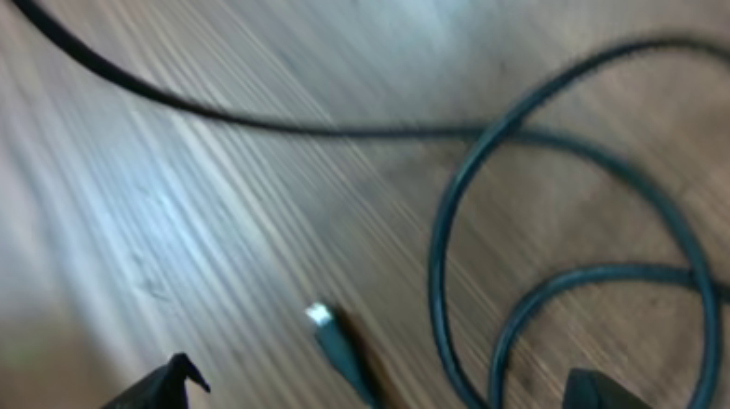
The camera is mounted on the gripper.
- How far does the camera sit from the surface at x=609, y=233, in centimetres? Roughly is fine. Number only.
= 23
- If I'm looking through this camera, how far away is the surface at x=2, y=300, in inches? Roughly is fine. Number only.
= 14
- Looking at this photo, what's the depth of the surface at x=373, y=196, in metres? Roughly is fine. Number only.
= 0.26
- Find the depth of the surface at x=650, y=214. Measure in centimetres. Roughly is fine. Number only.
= 22
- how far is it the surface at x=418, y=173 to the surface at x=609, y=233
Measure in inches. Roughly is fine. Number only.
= 3
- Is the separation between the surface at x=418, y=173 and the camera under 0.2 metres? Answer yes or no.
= No.
